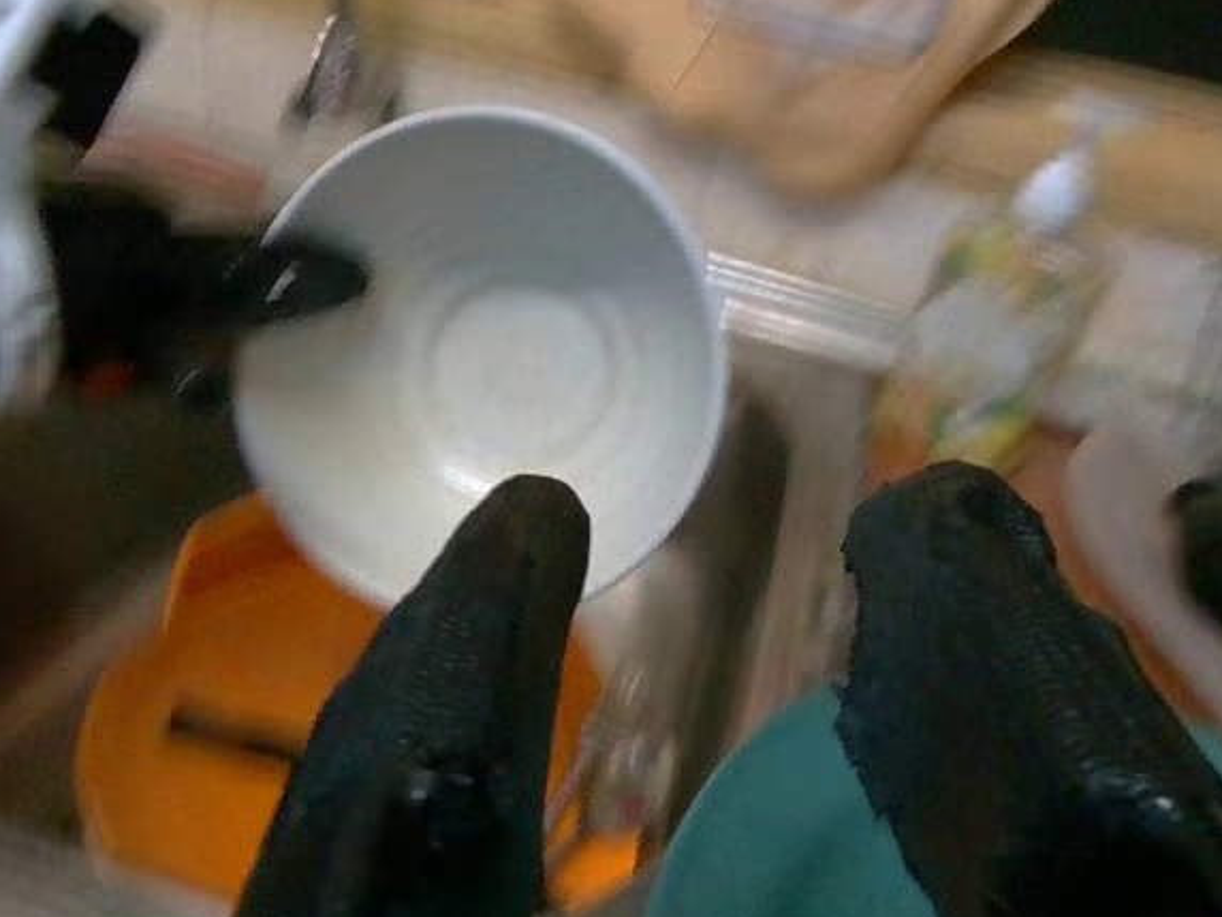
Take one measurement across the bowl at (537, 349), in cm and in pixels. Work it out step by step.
Actual size ≈ 16.1 cm
Opposite edges: (235, 366), (723, 340)
Size in pixels = √((723 - 235)² + (366 - 340)²) = 489 px
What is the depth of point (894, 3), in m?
0.445
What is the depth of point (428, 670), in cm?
6.4
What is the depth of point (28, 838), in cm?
21.4
